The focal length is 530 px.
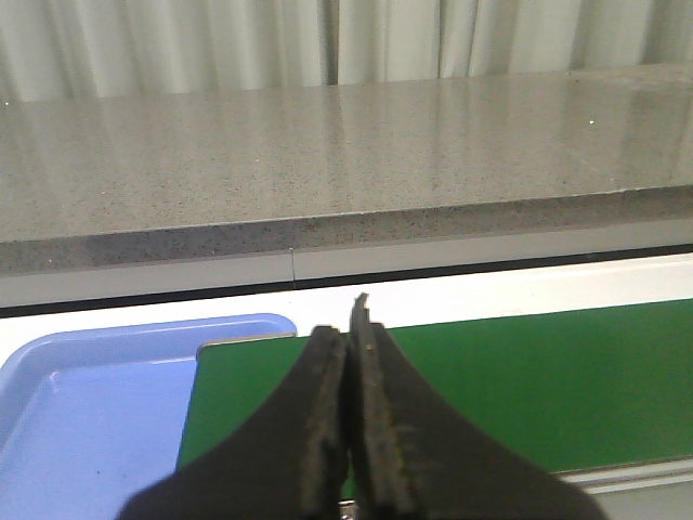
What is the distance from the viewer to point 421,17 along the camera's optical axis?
1.104 m

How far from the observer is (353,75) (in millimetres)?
1168

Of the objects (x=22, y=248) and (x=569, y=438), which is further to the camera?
(x=22, y=248)

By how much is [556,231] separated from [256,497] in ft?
2.038

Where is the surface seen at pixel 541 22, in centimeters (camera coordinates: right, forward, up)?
(42.4, 116.7, 46.6)

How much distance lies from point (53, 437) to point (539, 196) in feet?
1.723

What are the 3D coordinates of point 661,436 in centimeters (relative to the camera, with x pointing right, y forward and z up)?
(19.7, 33.6, -12.6)

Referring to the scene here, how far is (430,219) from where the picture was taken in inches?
23.38

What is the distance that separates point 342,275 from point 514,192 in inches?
8.69

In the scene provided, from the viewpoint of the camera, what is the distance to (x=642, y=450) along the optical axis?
0.328 meters

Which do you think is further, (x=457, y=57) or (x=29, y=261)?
(x=457, y=57)

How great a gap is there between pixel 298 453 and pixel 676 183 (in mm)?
661

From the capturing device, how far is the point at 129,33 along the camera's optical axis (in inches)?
42.74

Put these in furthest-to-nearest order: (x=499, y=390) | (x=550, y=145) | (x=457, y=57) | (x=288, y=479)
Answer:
1. (x=457, y=57)
2. (x=550, y=145)
3. (x=499, y=390)
4. (x=288, y=479)

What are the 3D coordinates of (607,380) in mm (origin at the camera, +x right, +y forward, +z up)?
(184, 379, -103)

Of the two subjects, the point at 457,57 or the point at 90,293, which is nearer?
the point at 90,293

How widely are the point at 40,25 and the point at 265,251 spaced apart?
0.807m

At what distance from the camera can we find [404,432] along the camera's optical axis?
7.0 centimetres

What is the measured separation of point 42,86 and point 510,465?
1274 mm

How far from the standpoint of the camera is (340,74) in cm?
114.9

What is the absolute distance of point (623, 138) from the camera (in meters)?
0.744

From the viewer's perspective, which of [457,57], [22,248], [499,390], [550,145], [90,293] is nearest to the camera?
[499,390]

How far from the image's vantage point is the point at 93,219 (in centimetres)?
59.3
